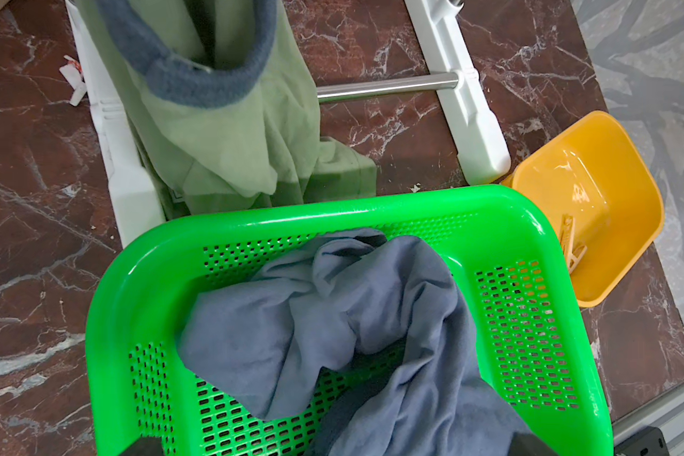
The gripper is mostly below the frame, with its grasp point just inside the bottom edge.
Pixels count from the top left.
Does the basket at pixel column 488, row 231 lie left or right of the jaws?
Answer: Right
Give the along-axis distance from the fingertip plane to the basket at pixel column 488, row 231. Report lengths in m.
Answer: 0.263 meters
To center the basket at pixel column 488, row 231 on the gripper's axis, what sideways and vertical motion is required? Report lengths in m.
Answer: 0.152 meters to the right, then 0.056 meters down
